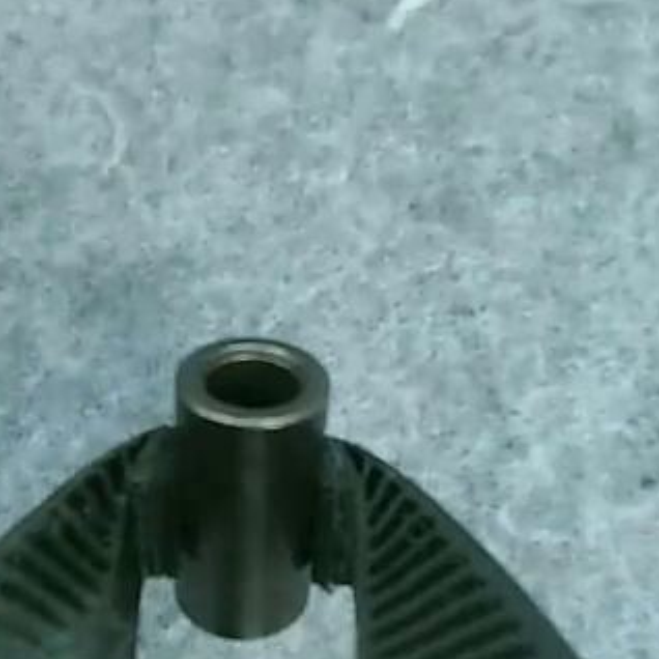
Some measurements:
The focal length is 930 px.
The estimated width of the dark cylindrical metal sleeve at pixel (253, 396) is 1.8 centimetres.
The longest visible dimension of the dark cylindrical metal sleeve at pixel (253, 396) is 3.9 centimetres.
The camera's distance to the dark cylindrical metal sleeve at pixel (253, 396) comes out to 12.0 centimetres.
